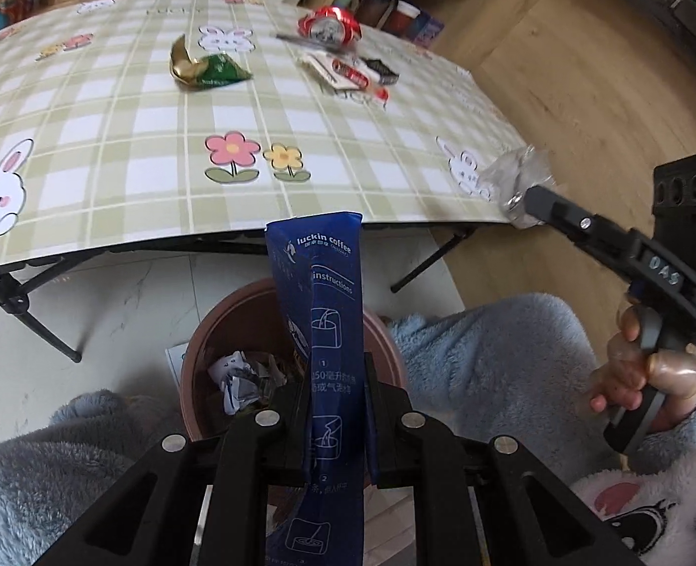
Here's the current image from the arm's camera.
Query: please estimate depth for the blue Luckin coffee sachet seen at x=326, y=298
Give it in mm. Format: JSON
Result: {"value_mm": 97}
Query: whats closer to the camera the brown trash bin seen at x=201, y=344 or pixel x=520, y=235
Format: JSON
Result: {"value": "brown trash bin seen at x=201, y=344"}
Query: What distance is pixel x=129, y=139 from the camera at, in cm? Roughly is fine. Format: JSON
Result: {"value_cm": 16}
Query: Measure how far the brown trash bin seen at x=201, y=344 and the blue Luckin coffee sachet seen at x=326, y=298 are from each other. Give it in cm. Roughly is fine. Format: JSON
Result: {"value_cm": 23}
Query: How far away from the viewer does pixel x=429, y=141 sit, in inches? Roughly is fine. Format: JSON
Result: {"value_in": 13}
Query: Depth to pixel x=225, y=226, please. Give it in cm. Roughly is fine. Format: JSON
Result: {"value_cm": 17}
